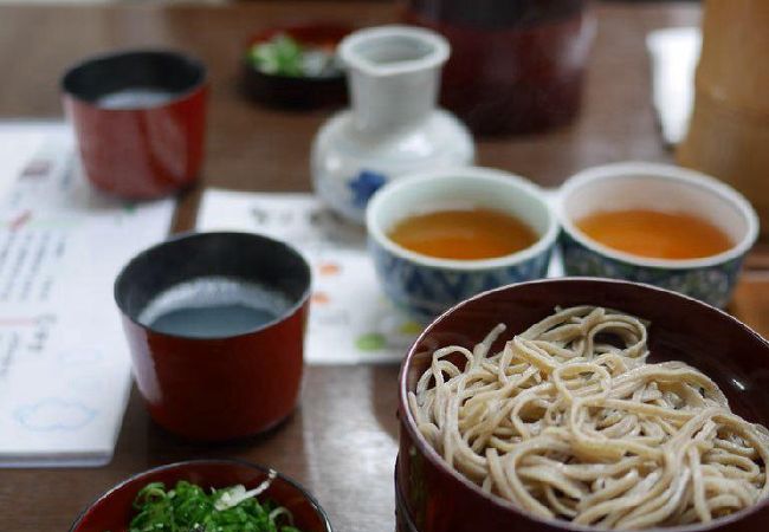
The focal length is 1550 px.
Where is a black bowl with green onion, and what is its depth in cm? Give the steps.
Pixel: (296, 66)
Opposite edges: (244, 72), (338, 60)
Apparent size = sqrt((338 - 244)**2 + (72 - 60)**2) = 95 px
Actual size ~ 6.0 cm
Depth = focal length * actual size / apparent size = 1550 * 6.0 / 95 = 97.9 cm
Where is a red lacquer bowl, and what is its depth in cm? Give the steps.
Pixel: (217, 362)
Opposite edges: (209, 234), (224, 440)
Apparent size = sqrt((224 - 209)**2 + (440 - 234)**2) = 207 px
Actual size ~ 9.2 cm
Depth = focal length * actual size / apparent size = 1550 * 9.2 / 207 = 68.9 cm
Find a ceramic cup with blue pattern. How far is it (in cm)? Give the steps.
Pixel: (658, 198)
Opposite edges: (559, 207), (750, 245)
Apparent size = sqrt((750 - 559)**2 + (245 - 207)**2) = 195 px
Actual size ~ 9.8 cm
Depth = focal length * actual size / apparent size = 1550 * 9.8 / 195 = 77.9 cm
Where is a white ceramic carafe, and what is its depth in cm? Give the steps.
Pixel: (387, 118)
Opposite edges: (344, 215), (425, 31)
Apparent size = sqrt((425 - 344)**2 + (215 - 31)**2) = 201 px
Actual size ~ 10.8 cm
Depth = focal length * actual size / apparent size = 1550 * 10.8 / 201 = 83.3 cm
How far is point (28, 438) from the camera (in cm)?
70.1
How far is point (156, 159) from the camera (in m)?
0.853
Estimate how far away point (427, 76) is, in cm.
81.6
